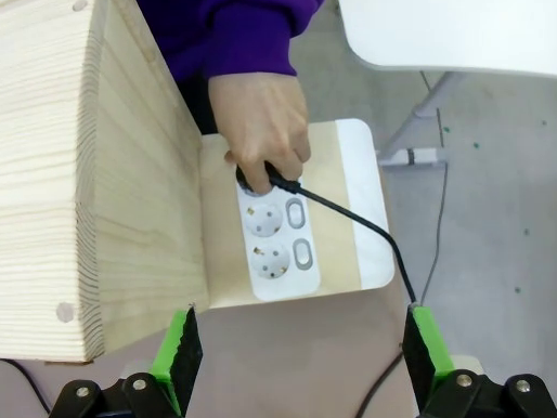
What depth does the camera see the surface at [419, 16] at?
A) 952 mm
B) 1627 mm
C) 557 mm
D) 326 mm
C
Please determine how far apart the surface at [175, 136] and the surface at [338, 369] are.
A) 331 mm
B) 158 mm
A
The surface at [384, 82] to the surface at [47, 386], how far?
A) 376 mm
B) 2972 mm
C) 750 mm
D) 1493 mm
D
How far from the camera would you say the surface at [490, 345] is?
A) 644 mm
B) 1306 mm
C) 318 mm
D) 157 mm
B
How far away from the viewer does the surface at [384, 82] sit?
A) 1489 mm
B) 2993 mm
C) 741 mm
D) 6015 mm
A
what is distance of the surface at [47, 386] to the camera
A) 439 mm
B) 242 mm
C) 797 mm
A
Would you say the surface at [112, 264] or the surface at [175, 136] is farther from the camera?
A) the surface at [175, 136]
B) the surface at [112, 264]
A
